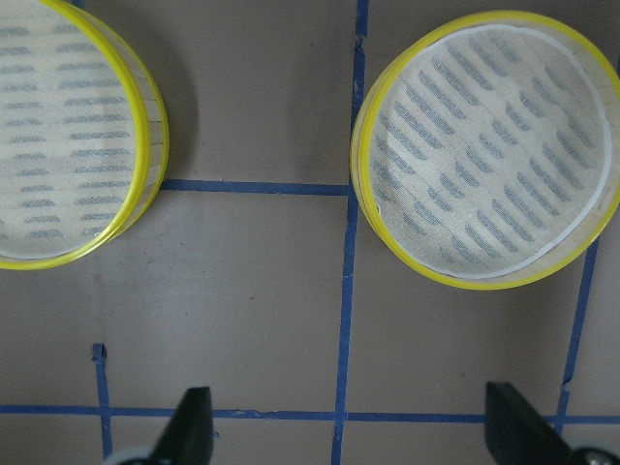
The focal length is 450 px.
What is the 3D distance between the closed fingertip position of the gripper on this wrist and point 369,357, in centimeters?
31.0

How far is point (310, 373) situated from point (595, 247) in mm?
307

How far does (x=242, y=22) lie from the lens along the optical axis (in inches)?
15.15

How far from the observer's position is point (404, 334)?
1.488ft

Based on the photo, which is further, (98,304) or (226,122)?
(98,304)

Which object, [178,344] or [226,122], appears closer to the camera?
[226,122]

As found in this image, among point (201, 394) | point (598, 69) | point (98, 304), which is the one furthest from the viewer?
point (98, 304)

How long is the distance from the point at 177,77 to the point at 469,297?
0.342 m

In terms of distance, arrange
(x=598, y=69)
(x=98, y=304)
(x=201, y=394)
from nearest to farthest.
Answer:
(x=201, y=394)
(x=598, y=69)
(x=98, y=304)

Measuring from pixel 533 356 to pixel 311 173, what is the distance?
29.5 centimetres

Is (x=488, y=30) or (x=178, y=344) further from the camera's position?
(x=178, y=344)

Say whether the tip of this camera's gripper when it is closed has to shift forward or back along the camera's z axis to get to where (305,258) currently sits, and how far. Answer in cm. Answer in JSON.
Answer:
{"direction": "forward", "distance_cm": 27.3}

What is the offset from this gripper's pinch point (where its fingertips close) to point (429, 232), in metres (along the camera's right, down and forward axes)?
(0.094, -0.057, 0.245)

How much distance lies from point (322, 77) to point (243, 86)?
0.228 ft

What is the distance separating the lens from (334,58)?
0.394 m

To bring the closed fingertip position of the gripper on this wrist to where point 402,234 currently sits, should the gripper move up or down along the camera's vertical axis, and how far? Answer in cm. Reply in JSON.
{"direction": "up", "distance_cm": 5.6}

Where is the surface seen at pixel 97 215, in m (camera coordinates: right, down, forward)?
(-0.187, -0.015, 0.391)

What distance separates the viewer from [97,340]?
44.9 cm

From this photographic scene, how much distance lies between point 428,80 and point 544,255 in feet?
0.605

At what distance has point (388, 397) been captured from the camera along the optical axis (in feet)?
1.537

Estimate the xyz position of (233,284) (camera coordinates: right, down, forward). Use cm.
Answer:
(-7.6, 5.0, 43.8)

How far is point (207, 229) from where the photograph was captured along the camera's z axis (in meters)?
0.425

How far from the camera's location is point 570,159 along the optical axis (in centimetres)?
39.3

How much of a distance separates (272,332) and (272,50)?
0.868ft

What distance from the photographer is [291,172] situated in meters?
0.415

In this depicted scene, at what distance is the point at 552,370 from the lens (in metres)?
0.465

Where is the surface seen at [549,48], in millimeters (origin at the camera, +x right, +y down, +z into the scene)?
(192, -149, 363)
